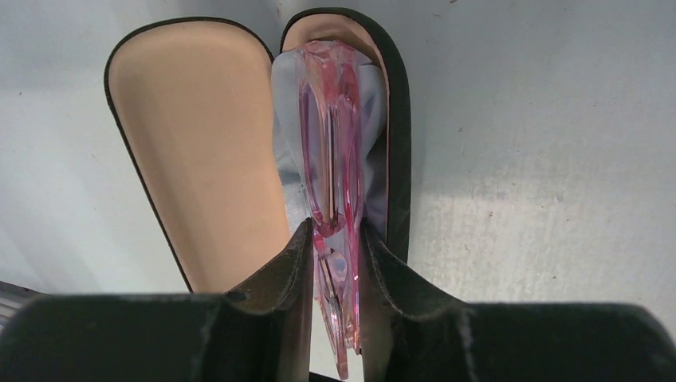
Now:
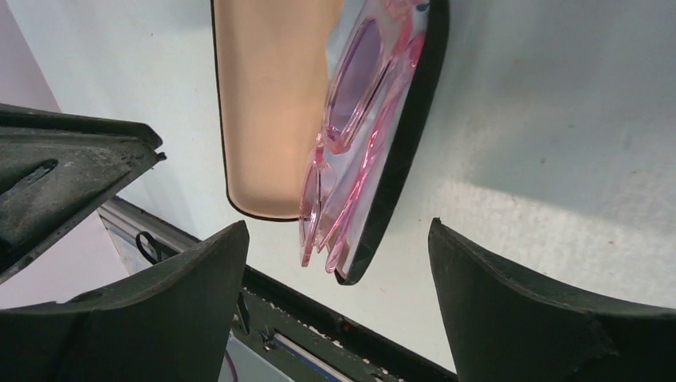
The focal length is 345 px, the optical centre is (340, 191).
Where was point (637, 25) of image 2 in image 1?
[561, 101]
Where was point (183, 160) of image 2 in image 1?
[84, 232]
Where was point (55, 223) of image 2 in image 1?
moved
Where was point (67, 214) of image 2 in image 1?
moved
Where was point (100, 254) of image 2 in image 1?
out of view
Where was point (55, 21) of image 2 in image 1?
out of view
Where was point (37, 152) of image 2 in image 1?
out of view
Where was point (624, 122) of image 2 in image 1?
[557, 180]
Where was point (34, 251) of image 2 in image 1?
moved
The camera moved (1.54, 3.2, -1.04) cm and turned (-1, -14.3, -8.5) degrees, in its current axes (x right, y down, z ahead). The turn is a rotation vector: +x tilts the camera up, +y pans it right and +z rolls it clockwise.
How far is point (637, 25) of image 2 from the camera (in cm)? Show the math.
Match in image 1: (561, 101)
Lens distortion: small
With the camera's turn undone = (561, 101) rotated by (1, 14.3, 8.5) degrees = (726, 122)
Disparity in y = 122 - 25 = 97 px
Pixels from centre = 122 - 191 = -69 px
Depth = (focal length * move down - pixels from centre * move ahead) / disparity = (345 * 3.2 - (-69) * (-1.04)) / 97 = (1104 - 71.76) / 97 = 1032.24 / 97 = 10.6 cm
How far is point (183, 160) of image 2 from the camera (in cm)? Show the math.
Match in image 1: (84, 232)
Lens distortion: small
With the camera's turn undone = (84, 232) rotated by (1, 14.3, 8.5) degrees = (196, 194)
Disparity in y = 194 - 160 = 34 px
Pixels from centre = 194 - 191 = 3 px
Depth = (focal length * move down - pixels from centre * move ahead) / disparity = (345 * 3.2 - 3 * (-1.04)) / 34 = (1104 - (-3.12)) / 34 = 1107.12 / 34 = 32.6 cm
